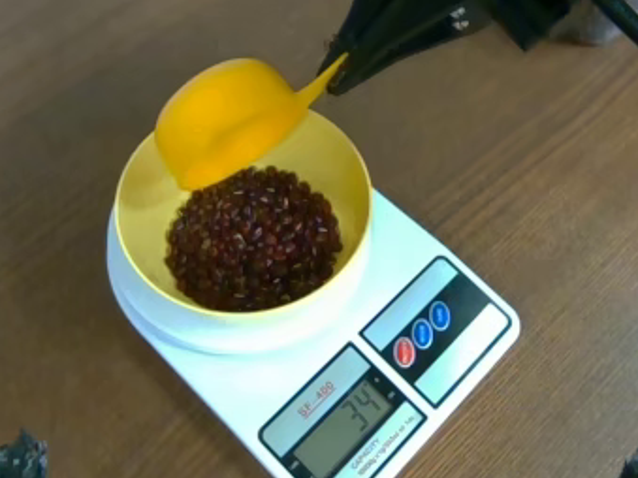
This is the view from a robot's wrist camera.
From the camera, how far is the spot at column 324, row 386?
30.8 centimeters.
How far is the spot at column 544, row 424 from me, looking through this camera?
31.9 centimeters.
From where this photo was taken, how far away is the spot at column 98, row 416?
32.2 centimeters.
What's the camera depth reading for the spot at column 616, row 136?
41.2 centimeters.
